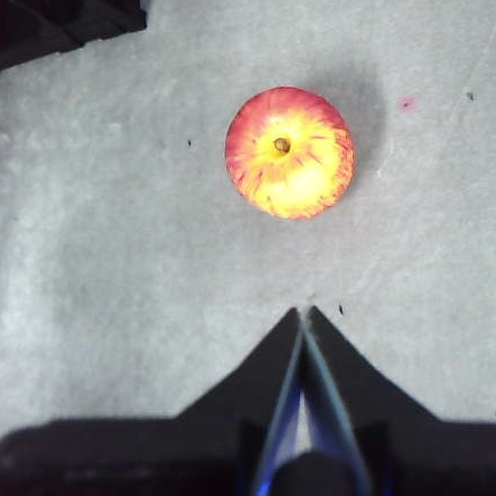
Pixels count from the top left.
Move the end effector until it points at the apple — how far in each direction, sideways and vertical? Answer in mm. Roughly is fine. Digits only. Use signs: + is left and down.
[8, -8]
Is the apple beyond where the jaws end up after a 90 millimeters advance along their pointing direction? Write 1 for yes and 0 for no.
1
